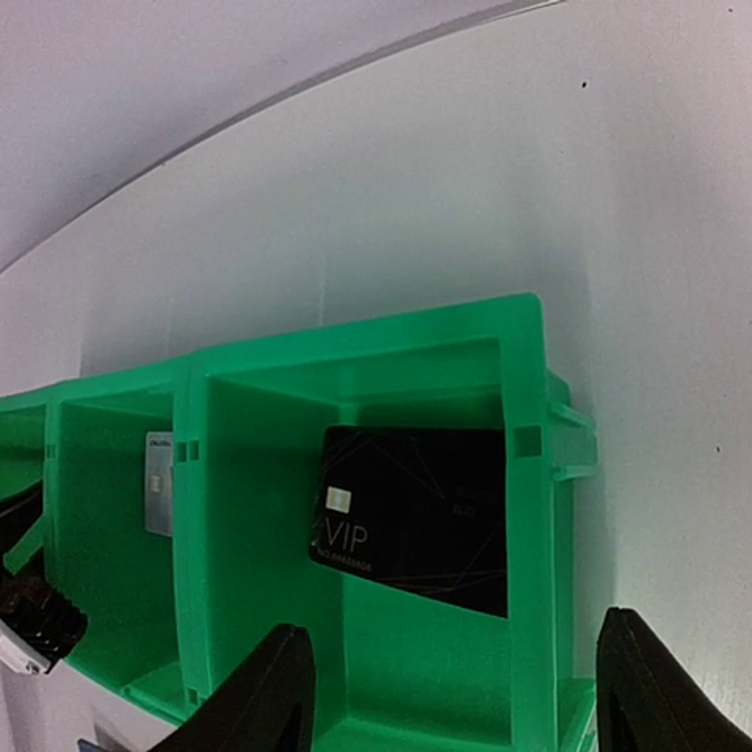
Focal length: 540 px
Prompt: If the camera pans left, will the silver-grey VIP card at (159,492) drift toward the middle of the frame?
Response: yes

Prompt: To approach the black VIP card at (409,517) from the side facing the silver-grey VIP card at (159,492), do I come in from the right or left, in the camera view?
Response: left

